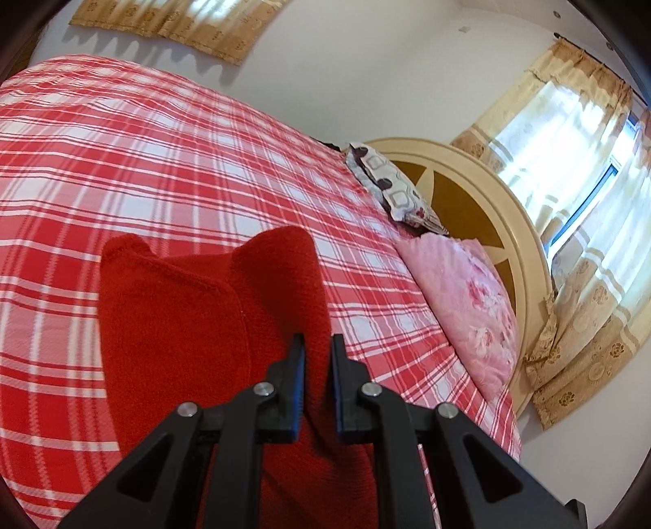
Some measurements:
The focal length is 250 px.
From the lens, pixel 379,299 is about 47.4 cm away.
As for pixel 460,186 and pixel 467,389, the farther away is pixel 460,186.
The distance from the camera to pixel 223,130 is 52.9 cm.
